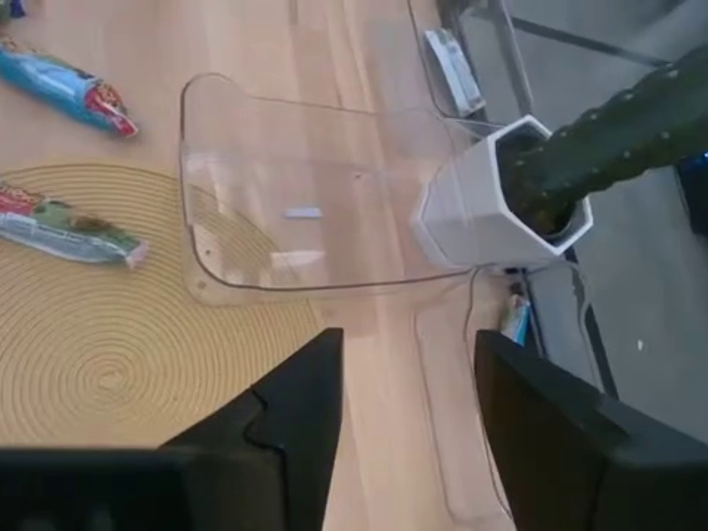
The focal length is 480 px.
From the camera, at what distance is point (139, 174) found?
0.420m

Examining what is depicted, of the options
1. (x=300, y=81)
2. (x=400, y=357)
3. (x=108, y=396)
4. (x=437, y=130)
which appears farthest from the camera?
(x=437, y=130)

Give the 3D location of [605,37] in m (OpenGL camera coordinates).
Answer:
(1.413, 1.280, -2.605)

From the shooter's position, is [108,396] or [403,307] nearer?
[108,396]

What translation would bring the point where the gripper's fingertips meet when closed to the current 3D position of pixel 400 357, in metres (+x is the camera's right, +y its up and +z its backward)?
(0.034, -0.075, -0.375)

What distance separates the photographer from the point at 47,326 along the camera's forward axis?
0.357 metres

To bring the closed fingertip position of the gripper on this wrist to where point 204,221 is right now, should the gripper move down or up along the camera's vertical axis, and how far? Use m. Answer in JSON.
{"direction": "up", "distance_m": 0.058}

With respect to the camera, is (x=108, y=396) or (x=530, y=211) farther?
(x=530, y=211)

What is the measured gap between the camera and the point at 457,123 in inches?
24.25

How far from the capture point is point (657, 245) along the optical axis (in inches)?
92.93

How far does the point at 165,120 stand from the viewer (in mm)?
447

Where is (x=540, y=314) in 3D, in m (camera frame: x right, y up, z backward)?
(0.225, -0.059, -0.567)

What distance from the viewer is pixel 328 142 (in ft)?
1.712

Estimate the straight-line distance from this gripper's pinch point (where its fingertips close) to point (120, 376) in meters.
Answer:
0.330

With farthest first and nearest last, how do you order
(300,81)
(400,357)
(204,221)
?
(300,81)
(400,357)
(204,221)

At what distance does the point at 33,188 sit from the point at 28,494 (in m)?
0.422

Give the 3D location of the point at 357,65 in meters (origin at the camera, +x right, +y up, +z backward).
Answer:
(0.005, 0.241, -0.572)

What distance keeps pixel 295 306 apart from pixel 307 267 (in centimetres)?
4.1

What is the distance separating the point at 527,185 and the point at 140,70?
37.6 centimetres

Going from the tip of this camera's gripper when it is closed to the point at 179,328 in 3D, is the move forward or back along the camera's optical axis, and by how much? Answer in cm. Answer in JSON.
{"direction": "forward", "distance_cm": 28.9}

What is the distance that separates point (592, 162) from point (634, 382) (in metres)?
1.990

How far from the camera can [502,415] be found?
88 millimetres

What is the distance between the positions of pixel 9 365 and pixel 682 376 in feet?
8.426

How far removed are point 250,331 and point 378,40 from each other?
1.326 ft

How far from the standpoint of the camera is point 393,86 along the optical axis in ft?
1.927

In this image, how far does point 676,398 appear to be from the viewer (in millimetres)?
2082

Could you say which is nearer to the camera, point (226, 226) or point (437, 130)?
point (226, 226)
